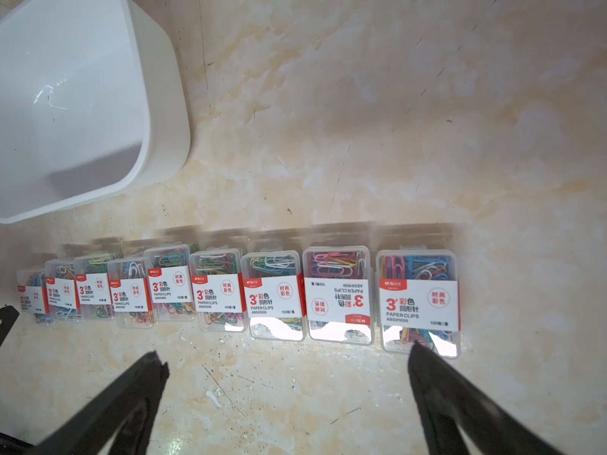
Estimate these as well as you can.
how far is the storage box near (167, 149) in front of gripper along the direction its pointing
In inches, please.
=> The storage box near (167, 149) lies ahead of the gripper tips, along the gripper axis, by 6.1 inches.
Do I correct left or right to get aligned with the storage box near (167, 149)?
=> The storage box near (167, 149) lies to the gripper's left.
